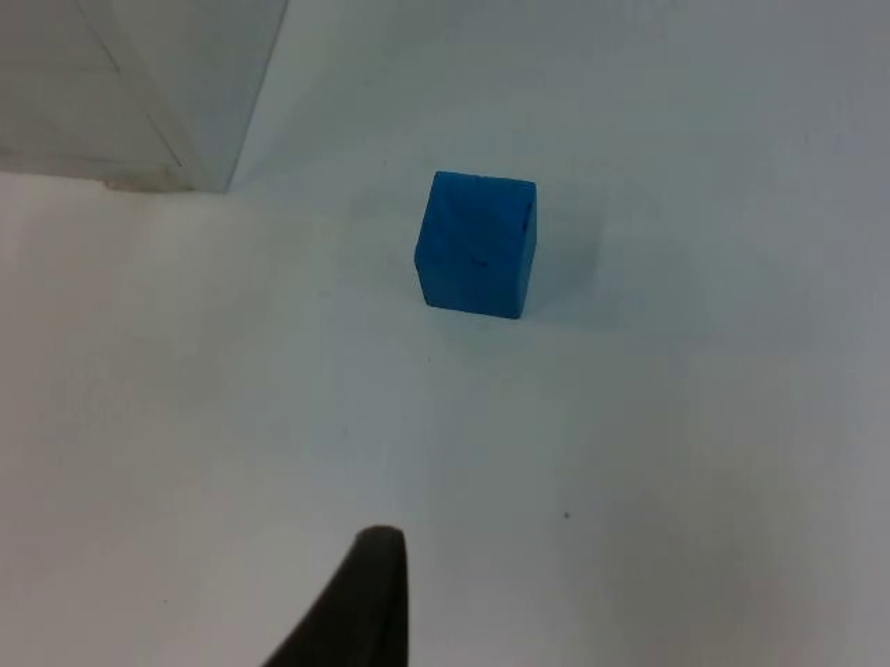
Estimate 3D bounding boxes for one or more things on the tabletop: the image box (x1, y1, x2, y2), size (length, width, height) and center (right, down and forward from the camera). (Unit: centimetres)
1. blue cube: [414, 172, 537, 318]; [5.1, 4.9, 5.5]; [1.8, -3.9, 41.3] cm

